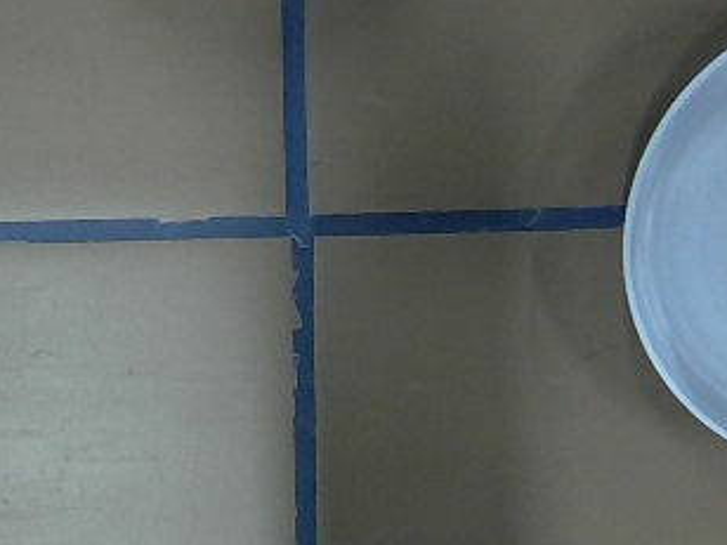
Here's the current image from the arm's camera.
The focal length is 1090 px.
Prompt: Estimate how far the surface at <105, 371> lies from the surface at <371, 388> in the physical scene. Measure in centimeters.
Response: 12 centimeters.

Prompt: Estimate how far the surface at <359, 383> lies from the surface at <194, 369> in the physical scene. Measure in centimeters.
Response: 8 centimeters.

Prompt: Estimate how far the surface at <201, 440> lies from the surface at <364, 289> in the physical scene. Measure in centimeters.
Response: 10 centimeters.

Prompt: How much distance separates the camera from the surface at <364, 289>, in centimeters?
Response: 50 centimeters.

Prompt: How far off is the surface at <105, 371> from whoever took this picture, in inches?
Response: 19 inches.

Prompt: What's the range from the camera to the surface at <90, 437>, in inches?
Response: 19 inches.

